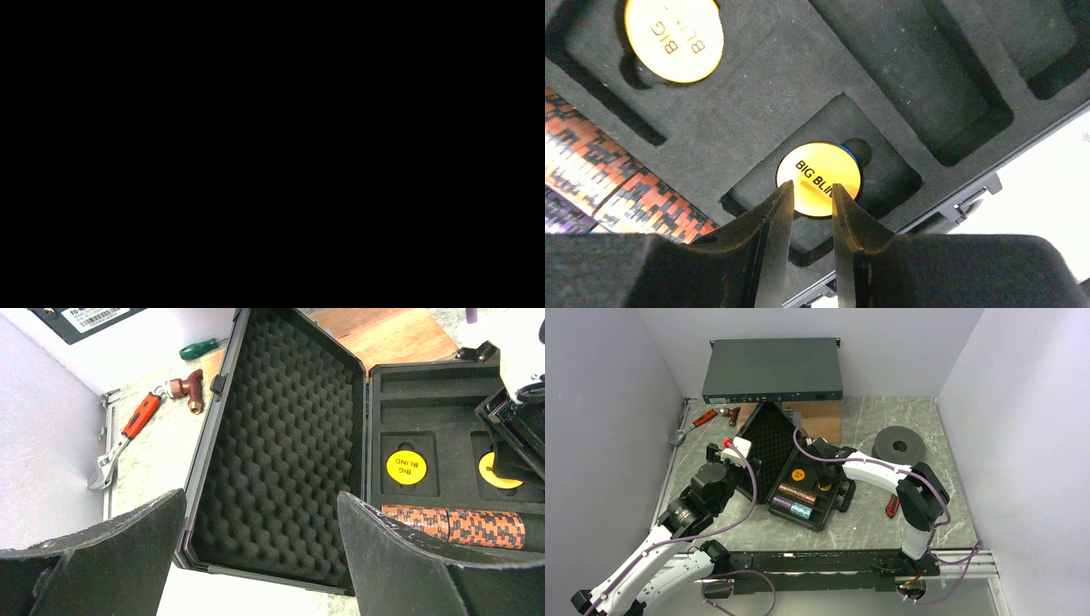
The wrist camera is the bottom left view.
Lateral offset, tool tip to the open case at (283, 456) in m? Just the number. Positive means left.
-0.017
